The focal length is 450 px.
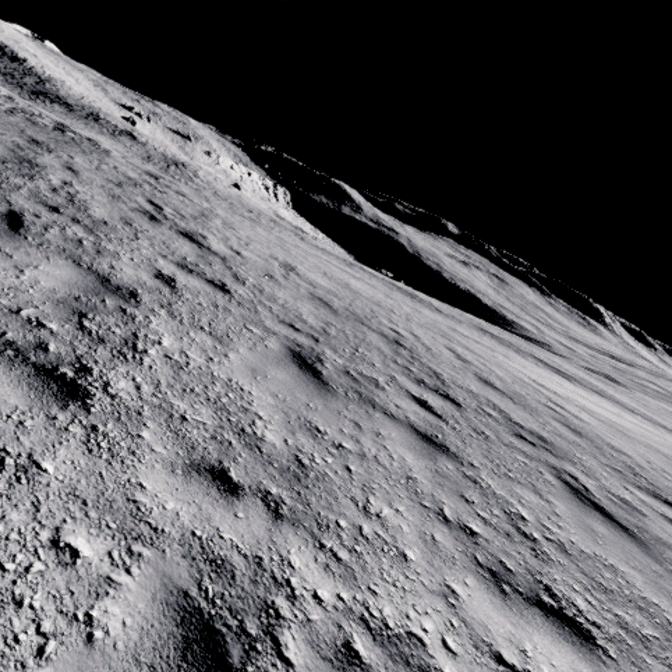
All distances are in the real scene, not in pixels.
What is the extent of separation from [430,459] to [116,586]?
11.9 ft

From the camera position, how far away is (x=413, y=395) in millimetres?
6716

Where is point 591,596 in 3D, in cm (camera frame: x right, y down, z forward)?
(217, 223, 400)

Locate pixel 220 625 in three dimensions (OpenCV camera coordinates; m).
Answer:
(-0.54, 1.36, 2.03)

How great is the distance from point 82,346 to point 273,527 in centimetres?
224

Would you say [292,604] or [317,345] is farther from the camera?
[317,345]

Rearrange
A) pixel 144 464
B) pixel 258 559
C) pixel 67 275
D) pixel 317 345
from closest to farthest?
pixel 258 559 → pixel 144 464 → pixel 67 275 → pixel 317 345

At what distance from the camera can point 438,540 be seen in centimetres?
363

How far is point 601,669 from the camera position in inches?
125

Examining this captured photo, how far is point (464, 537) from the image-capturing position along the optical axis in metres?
3.86

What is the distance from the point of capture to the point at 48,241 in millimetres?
5277

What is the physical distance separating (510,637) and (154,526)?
2415 mm

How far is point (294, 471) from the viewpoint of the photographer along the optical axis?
3.50 metres

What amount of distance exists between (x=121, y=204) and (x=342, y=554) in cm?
862

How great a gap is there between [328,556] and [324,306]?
685cm

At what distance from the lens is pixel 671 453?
13.9m

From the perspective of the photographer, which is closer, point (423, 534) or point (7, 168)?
point (423, 534)

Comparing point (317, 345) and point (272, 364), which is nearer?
point (272, 364)

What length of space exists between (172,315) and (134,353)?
4.08 ft

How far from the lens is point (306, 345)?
647 centimetres

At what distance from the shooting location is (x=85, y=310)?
4.20m

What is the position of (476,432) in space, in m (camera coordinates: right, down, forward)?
(1.96, 1.38, 6.51)

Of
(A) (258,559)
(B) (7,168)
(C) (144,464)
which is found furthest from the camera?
(B) (7,168)
